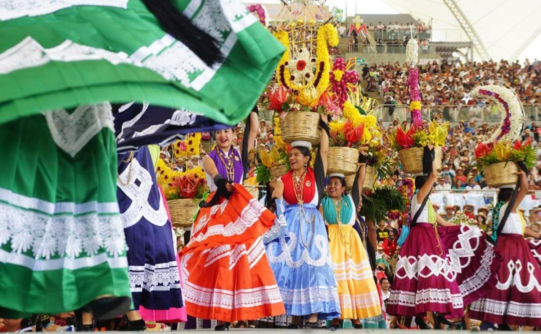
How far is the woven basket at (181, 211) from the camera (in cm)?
797.3
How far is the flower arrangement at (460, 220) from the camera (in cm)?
1139.8
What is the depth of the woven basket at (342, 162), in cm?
854.7
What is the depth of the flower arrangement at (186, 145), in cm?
810.2
